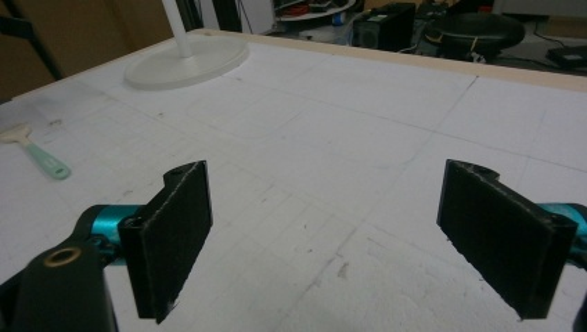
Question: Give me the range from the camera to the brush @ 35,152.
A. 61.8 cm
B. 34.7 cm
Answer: B

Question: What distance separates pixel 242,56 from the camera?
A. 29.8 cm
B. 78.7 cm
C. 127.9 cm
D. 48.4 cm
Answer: D

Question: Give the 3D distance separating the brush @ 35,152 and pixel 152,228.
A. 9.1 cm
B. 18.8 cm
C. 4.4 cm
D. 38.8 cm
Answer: D

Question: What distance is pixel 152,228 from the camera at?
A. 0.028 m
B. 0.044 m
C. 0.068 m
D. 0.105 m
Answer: C

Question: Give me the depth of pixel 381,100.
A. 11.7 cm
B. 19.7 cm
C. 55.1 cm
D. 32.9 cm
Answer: D

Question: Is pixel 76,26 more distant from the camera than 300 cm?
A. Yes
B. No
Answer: B

